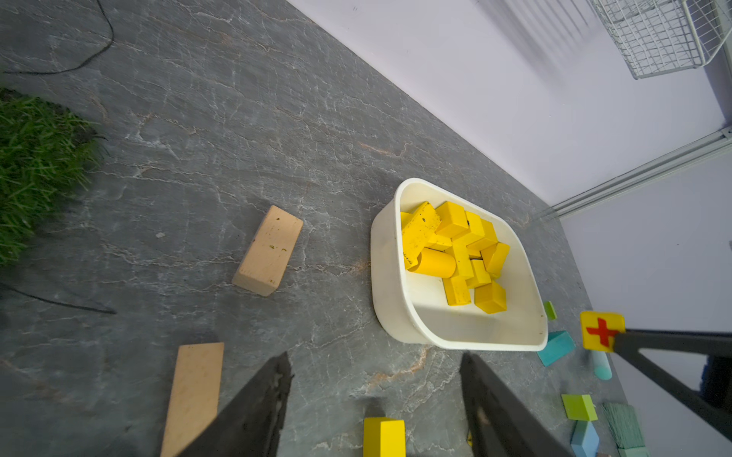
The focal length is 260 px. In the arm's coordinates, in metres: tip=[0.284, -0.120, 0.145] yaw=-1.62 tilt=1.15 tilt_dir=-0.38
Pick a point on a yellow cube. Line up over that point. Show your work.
Yellow cube: pixel (453, 224)
Going straight down, the gripper lands at: (261, 384)
Error right in the image ~ 0.170 m
Error up in the image ~ 0.156 m
Image right, in the arm's axes = (cos(yaw), sin(yaw)) = (cos(-1.62), sin(-1.62)) = (-0.049, -0.999)
Image up, in the arm's axes = (-sin(yaw), cos(yaw)) = (0.999, -0.049)
Move = error right * image right + error up * image up = 0.170 * (-0.049, -0.999) + 0.156 * (0.999, -0.049) = (0.148, -0.177) m
Target = tip + move = (0.284, -0.120) + (0.148, -0.177) = (0.432, -0.297) m
Length of the move = sqrt(0.148**2 + (-0.177)**2) = 0.231 m
Lined up before moving (within 0.02 m)? 0.231 >= 0.02, so no
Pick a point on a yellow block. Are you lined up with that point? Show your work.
Yellow block: pixel (384, 437)
Going straight down, the gripper lands at: (261, 384)
Error right in the image ~ 0.092 m
Error up in the image ~ -0.031 m
Image right, in the arm's axes = (cos(yaw), sin(yaw)) = (cos(-1.62), sin(-1.62)) = (-0.049, -0.999)
Image up, in the arm's axes = (-sin(yaw), cos(yaw)) = (0.999, -0.049)
Move = error right * image right + error up * image up = 0.092 * (-0.049, -0.999) + (-0.031) * (0.999, -0.049) = (-0.035, -0.090) m
Target = tip + move = (0.284, -0.120) + (-0.035, -0.090) = (0.249, -0.210) m
Length of the move = sqrt((-0.035)**2 + (-0.090)**2) = 0.097 m
Lined up (within 0.02 m)? 0.097 >= 0.02, so no
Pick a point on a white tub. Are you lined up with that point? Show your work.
White tub: pixel (415, 315)
Going straight down, the gripper lands at: (261, 384)
Error right in the image ~ 0.091 m
Error up in the image ~ 0.046 m
Image right, in the arm's axes = (cos(yaw), sin(yaw)) = (cos(-1.62), sin(-1.62)) = (-0.049, -0.999)
Image up, in the arm's axes = (-sin(yaw), cos(yaw)) = (0.999, -0.049)
Move = error right * image right + error up * image up = 0.091 * (-0.049, -0.999) + 0.046 * (0.999, -0.049) = (0.041, -0.093) m
Target = tip + move = (0.284, -0.120) + (0.041, -0.093) = (0.325, -0.213) m
Length of the move = sqrt(0.041**2 + (-0.093)**2) = 0.102 m
Lined up (within 0.02 m)? 0.102 >= 0.02, so no
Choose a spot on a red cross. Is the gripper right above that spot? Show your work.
Red cross: pixel (601, 330)
Going straight down, the gripper lands at: (261, 384)
Error right in the image ~ 0.214 m
Error up in the image ~ 0.036 m
Image right, in the arm's axes = (cos(yaw), sin(yaw)) = (cos(-1.62), sin(-1.62)) = (-0.049, -0.999)
Image up, in the arm's axes = (-sin(yaw), cos(yaw)) = (0.999, -0.049)
Move = error right * image right + error up * image up = 0.214 * (-0.049, -0.999) + 0.036 * (0.999, -0.049) = (0.025, -0.216) m
Target = tip + move = (0.284, -0.120) + (0.025, -0.216) = (0.309, -0.336) m
Length of the move = sqrt(0.025**2 + (-0.216)**2) = 0.217 m
Lined up (within 0.02 m)? 0.217 >= 0.02, so no
